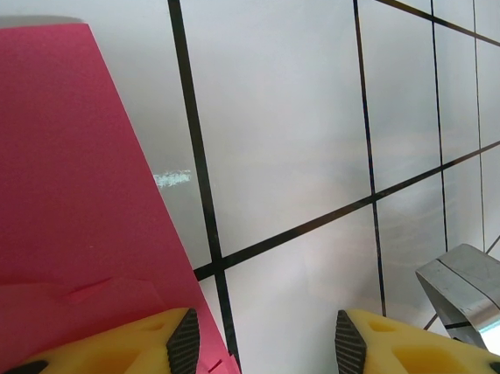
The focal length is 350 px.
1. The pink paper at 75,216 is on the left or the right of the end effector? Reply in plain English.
In the photo, the pink paper at 75,216 is found to the left of the gripper.
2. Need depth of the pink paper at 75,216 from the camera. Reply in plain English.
The pink paper at 75,216 lies at roughly 3.0 inches from the camera.
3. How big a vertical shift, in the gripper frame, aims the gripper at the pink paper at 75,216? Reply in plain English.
In the tool frame, the pink paper at 75,216's up/down displacement from the approach line is 1.4 inches up.
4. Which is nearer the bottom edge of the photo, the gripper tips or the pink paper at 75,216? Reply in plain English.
The gripper tips are closer to the bottom edge than the pink paper at 75,216.
